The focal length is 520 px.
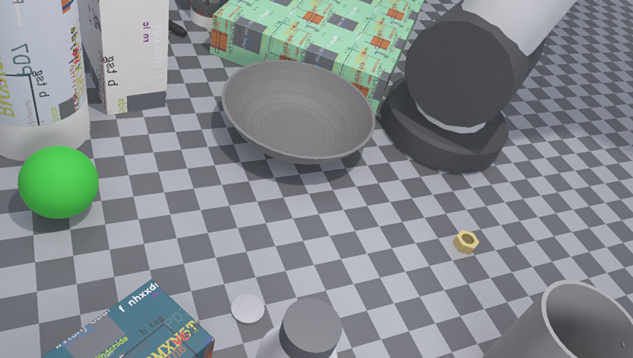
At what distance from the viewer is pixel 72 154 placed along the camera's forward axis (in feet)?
1.30

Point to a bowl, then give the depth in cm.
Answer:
[298, 111], 57.8 cm

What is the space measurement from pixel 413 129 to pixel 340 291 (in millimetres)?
206

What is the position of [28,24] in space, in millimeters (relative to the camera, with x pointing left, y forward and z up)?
(203, 370, 109)

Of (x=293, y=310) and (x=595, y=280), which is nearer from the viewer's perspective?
(x=293, y=310)

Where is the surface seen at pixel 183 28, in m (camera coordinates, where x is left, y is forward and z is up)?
(0.161, 0.632, 0.181)

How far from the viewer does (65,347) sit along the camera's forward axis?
318 millimetres

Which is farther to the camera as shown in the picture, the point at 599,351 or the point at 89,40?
the point at 89,40

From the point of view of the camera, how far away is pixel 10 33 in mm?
368

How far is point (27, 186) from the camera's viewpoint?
38.3cm

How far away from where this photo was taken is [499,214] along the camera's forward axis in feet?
1.77

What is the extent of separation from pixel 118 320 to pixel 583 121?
634 mm

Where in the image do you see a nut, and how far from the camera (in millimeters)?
(467,239), 497 millimeters

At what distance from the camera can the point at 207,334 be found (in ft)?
1.13

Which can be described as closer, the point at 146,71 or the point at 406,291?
the point at 406,291

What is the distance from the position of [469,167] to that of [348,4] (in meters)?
0.27

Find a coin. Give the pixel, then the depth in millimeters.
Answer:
(247, 309), 397 millimeters

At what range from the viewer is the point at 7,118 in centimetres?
41.9

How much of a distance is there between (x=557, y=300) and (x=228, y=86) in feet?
1.15

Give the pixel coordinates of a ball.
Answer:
(58, 182)

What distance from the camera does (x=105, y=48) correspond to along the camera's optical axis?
0.46m
